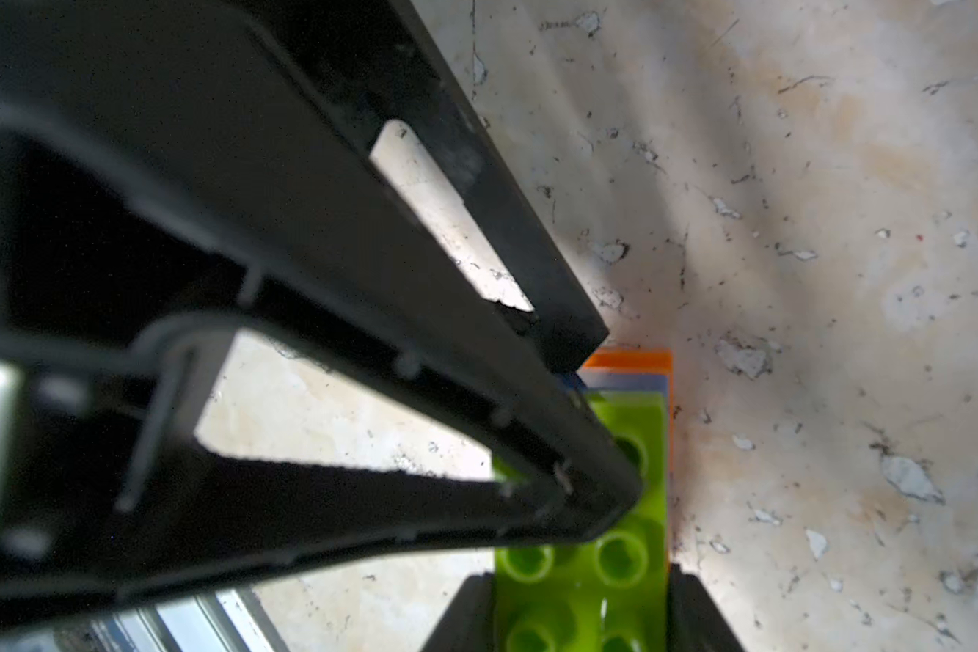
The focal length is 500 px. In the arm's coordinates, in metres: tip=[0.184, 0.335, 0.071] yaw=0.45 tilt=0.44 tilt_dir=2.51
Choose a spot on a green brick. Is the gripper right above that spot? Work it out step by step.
Green brick: at (579, 617)
Where the gripper would land: (565, 604)
Gap right in the picture: about 0.004 m
Gap up in the picture: about 0.001 m
Picture right, in the arm's axes = (cos(yaw), sin(yaw)) = (cos(0.45), sin(0.45)) = (0.900, 0.435)
Picture up, in the arm's axes = (-sin(yaw), cos(yaw)) = (-0.435, 0.900)
Move = gap right * picture right + gap up * picture up = 0.004 * (0.900, 0.435) + 0.001 * (-0.435, 0.900) = (0.003, 0.003) m
Goal = tip + move = (0.184, 0.335) + (0.003, 0.003) = (0.187, 0.338) m
Length of the move = sqrt(0.003^2 + 0.003^2) = 0.004 m
Lined up (within 0.02 m)? 0.004 < 0.02, so yes
